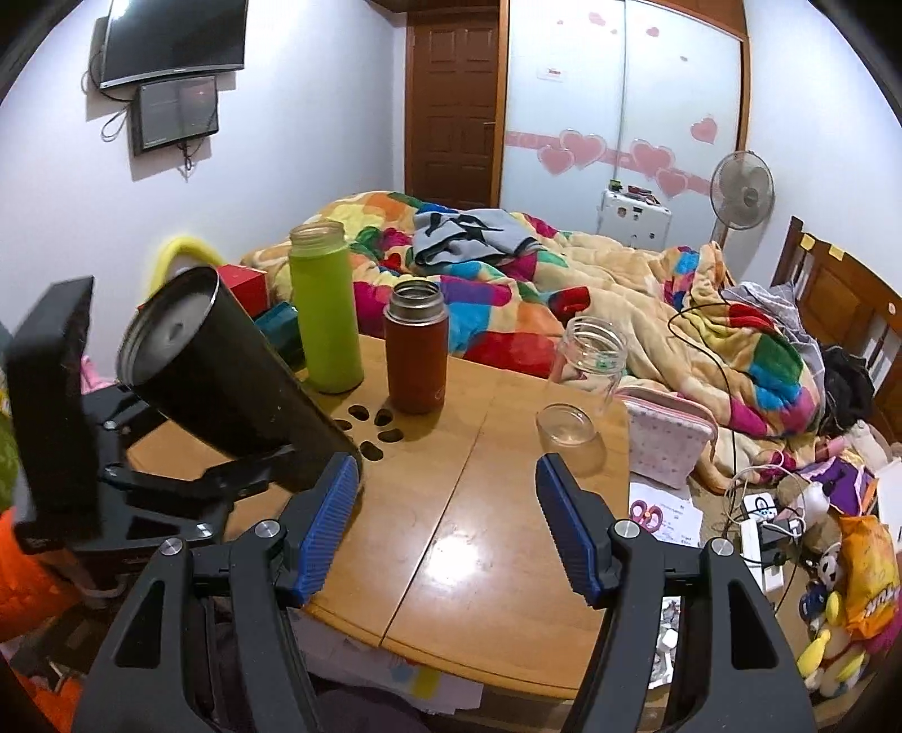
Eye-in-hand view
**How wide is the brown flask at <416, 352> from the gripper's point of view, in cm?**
5.8 centimetres

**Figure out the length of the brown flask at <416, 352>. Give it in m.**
0.137 metres

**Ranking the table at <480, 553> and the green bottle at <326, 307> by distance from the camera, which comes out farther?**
the green bottle

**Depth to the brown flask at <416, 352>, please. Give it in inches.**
12.3 inches

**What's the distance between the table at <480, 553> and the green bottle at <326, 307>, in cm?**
25.8 centimetres

